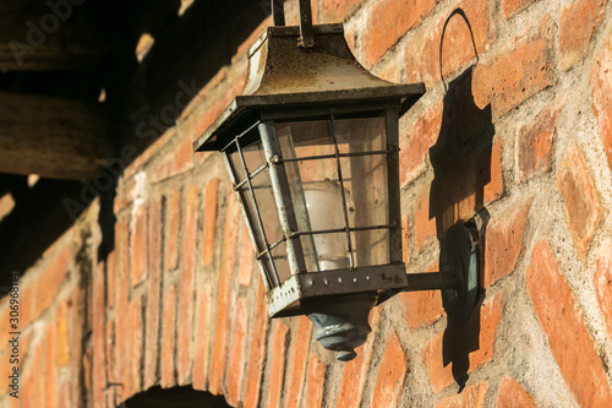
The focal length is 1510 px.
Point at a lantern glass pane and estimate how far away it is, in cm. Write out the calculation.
Location: (338, 190)
Edges: (327, 120), (349, 266)
Size in pixels = sqrt((349 - 327)^2 + (266 - 120)^2) = 148 px
Physical size: about 15.7 cm
Depth = focal length * physical size / size in pixels = 1510 * 15.7 / 148 = 160.2 cm
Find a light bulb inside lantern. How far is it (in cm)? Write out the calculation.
Location: (328, 219)
Edges: (324, 180), (334, 268)
Size in pixels = sqrt((334 - 324)^2 + (268 - 180)^2) = 89 px
Physical size: about 9.4 cm
Depth = focal length * physical size / size in pixels = 1510 * 9.4 / 89 = 159.5 cm
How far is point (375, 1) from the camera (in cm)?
195.2
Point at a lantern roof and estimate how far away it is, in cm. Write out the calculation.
Location: (301, 79)
Edges: (194, 142), (421, 83)
Size in pixels = sqrt((421 - 194)^2 + (142 - 83)^2) = 235 px
Physical size: about 25.7 cm
Depth = focal length * physical size / size in pixels = 1510 * 25.7 / 235 = 165.1 cm
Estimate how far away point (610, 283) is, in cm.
144.6
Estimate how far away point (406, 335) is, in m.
1.798
